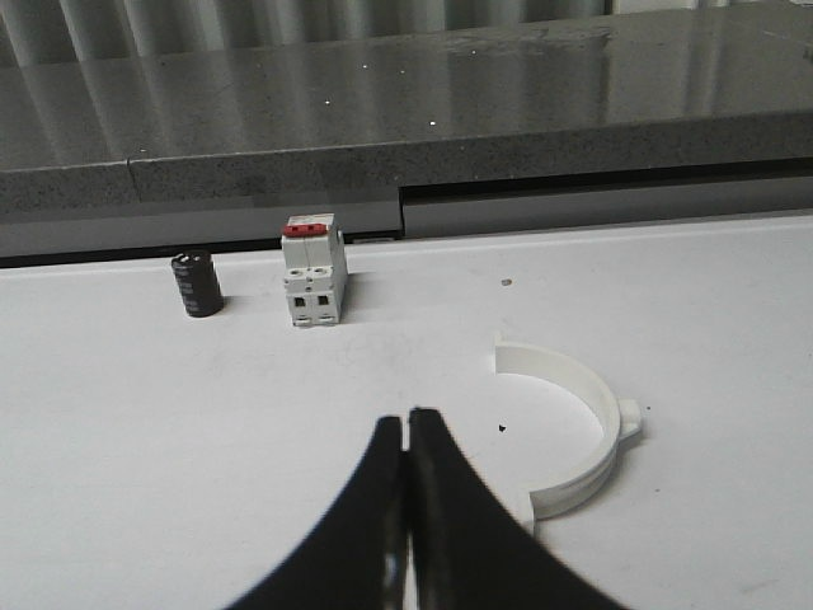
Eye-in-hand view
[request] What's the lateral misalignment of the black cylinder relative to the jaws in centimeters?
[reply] Estimate: 16.4 cm left.
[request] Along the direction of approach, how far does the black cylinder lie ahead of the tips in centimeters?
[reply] The black cylinder is 35.3 cm ahead.
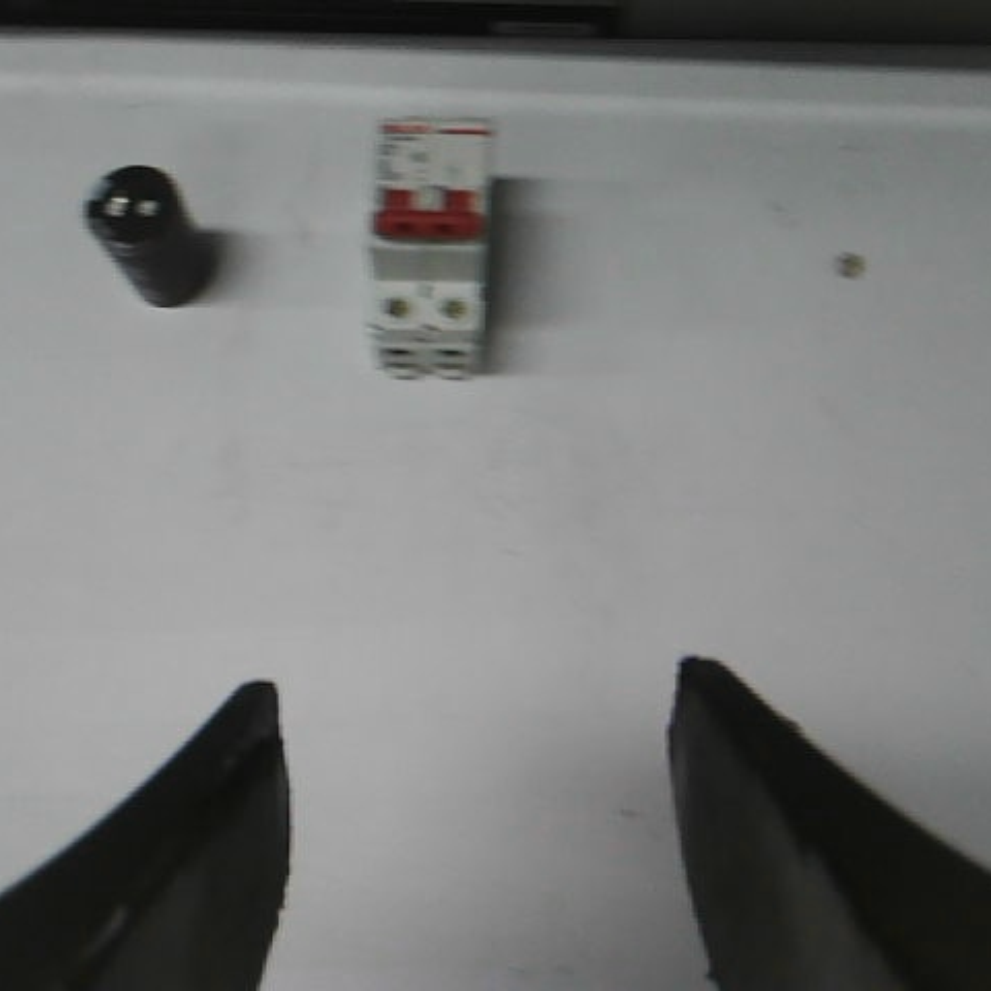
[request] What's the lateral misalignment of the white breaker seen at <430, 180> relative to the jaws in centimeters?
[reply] Estimate: 1.6 cm left.
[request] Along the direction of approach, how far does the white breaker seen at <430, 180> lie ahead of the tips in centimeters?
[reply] The white breaker seen at <430, 180> is 21.2 cm ahead.
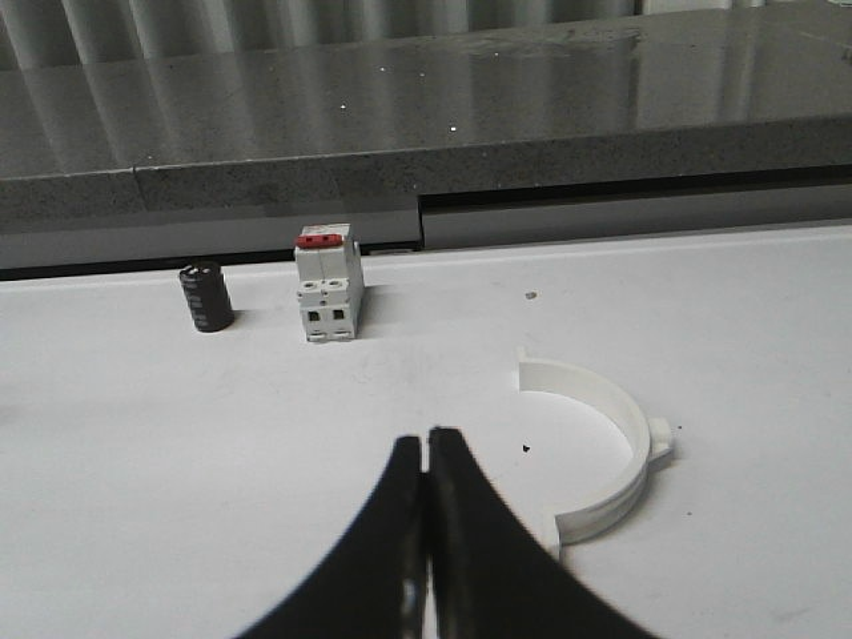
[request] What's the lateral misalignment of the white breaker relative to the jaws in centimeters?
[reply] Estimate: 6.9 cm left.
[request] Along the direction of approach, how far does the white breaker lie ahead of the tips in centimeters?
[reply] The white breaker is 32.6 cm ahead.
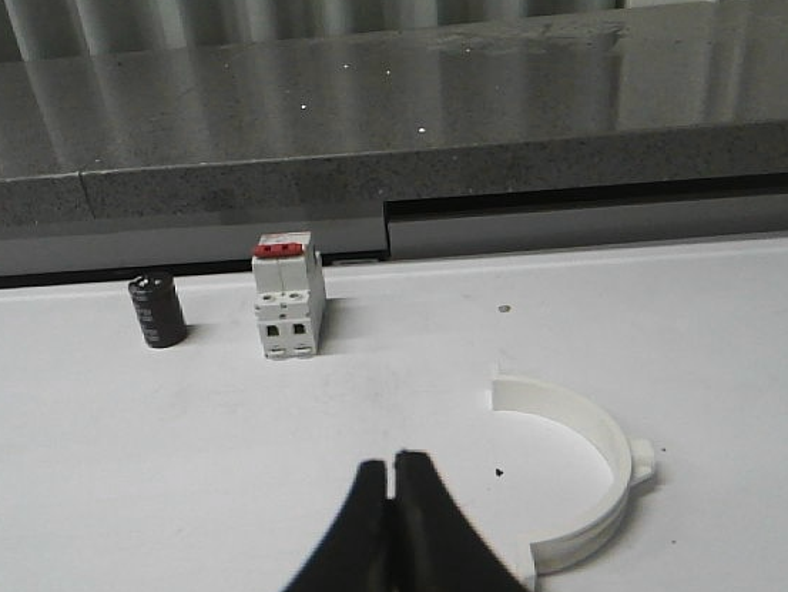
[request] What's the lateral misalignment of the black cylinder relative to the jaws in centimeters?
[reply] Estimate: 16.4 cm left.
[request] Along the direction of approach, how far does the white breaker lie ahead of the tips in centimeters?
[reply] The white breaker is 33.7 cm ahead.
